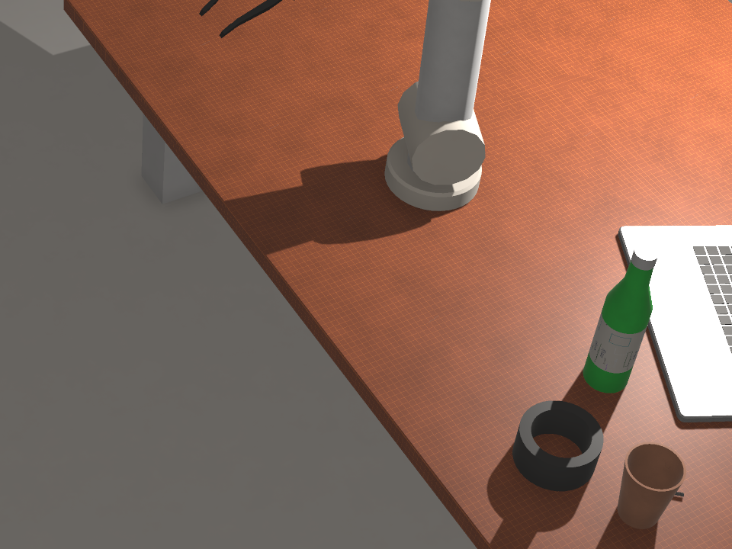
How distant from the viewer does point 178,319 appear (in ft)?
11.062

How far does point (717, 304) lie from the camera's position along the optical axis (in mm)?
2322

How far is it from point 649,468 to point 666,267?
0.400 metres

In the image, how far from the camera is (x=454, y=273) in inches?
91.43

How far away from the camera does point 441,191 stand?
2384 mm

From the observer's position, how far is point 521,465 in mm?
2085

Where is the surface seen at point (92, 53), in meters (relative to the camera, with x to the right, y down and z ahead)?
(-0.631, -0.510, 3.914)

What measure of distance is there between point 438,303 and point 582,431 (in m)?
0.286

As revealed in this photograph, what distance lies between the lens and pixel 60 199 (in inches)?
140.50

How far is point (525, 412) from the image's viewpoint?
2099 mm

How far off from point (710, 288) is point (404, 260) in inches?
16.71

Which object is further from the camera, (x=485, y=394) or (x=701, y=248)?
(x=701, y=248)

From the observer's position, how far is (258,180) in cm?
240.7

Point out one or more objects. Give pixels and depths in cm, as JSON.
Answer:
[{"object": "bottle", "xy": [622, 325], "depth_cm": 211.1}]

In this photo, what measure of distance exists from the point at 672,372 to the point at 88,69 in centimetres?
203.6

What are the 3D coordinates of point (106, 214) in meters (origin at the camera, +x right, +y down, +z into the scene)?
(-0.544, -0.125, 3.553)

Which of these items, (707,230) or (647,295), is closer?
(647,295)

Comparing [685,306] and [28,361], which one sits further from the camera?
[28,361]
